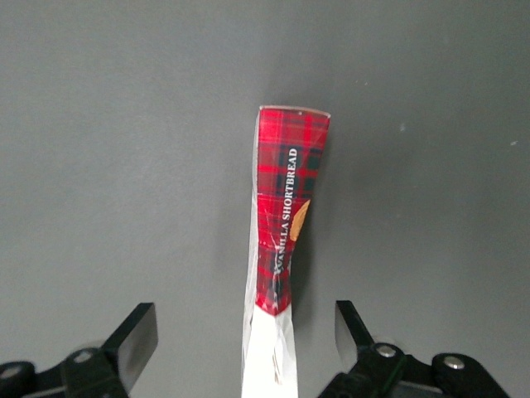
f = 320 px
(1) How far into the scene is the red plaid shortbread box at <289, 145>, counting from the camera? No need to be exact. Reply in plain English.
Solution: About 0.19 m.
